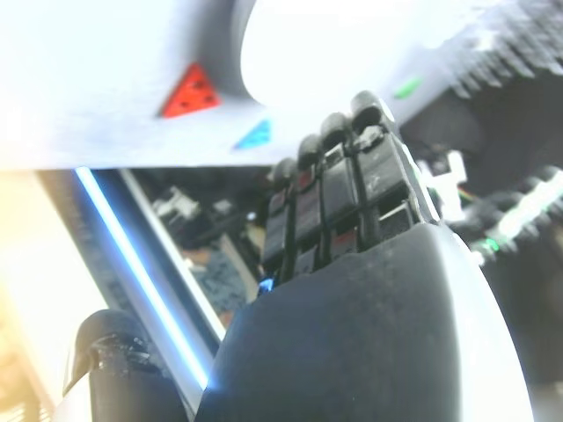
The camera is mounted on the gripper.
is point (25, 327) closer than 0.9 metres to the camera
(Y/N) Y.
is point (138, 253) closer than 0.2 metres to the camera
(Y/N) N.
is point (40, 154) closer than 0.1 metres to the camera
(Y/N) N.
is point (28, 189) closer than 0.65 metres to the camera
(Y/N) Y.
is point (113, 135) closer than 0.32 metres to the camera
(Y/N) Y.
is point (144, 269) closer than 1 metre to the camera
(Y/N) Y.
